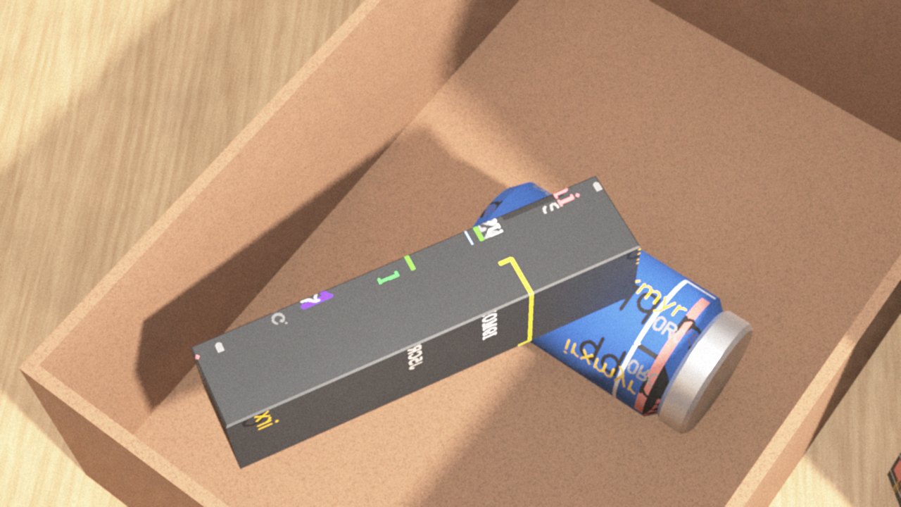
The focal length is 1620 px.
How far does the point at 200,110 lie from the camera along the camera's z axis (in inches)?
33.01

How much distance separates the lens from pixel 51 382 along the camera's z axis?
63.6 centimetres

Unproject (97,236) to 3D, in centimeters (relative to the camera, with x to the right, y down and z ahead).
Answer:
(-17.5, -0.8, 80.4)

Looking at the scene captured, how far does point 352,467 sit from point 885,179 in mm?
301

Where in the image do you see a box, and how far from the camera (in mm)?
(417, 320), 656 mm

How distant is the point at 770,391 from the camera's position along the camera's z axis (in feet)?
2.474

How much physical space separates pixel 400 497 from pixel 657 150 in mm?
223

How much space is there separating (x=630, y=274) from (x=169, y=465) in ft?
0.688

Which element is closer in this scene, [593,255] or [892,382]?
[593,255]

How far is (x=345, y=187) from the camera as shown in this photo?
0.803m

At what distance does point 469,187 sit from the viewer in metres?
0.810

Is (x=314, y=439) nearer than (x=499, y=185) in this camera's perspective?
Yes

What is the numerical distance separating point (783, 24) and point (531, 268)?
225mm

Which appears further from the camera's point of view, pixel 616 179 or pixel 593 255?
pixel 616 179

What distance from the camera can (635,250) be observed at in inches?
26.47

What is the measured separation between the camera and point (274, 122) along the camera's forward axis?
2.290ft

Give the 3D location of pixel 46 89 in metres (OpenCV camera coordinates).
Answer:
(-0.211, -0.086, 0.847)

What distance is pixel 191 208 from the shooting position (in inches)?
26.63
